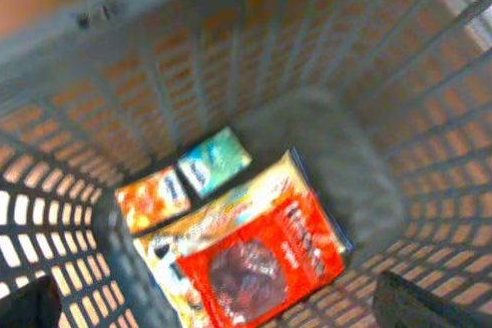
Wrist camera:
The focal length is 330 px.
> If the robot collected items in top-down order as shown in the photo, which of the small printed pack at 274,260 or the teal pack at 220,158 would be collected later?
the small printed pack
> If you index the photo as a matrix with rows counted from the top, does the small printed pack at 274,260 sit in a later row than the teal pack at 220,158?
yes
